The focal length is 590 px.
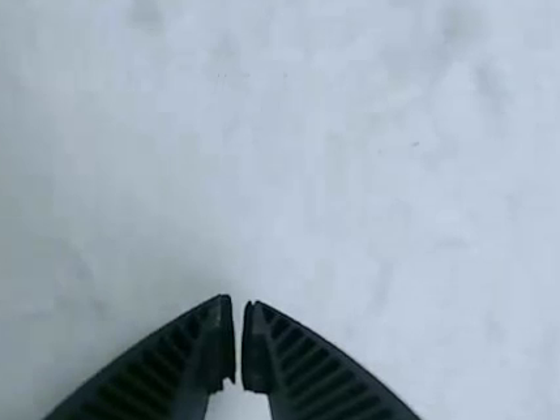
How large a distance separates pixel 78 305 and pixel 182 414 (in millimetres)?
50

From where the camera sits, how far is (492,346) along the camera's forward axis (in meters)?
0.140

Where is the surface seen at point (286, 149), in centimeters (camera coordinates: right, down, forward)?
(0.2, -1.4, 14.1)

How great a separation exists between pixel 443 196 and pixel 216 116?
58 mm

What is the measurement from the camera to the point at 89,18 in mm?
141

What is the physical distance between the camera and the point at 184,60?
0.142 m

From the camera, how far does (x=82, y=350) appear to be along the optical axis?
0.133m

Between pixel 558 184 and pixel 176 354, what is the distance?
10.0 cm

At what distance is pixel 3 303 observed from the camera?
133 mm

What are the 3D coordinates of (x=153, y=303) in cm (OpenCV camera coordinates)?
(-2.9, 2.2, 13.5)

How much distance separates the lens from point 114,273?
13.5 centimetres

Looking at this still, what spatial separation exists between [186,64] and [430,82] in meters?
0.059

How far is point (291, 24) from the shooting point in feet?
0.474

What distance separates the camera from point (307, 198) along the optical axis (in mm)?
140

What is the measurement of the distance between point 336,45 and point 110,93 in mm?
55

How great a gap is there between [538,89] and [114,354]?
0.120 metres

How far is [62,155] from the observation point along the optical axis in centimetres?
13.7

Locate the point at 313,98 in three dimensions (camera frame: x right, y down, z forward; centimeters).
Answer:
(0.8, -2.7, 14.3)
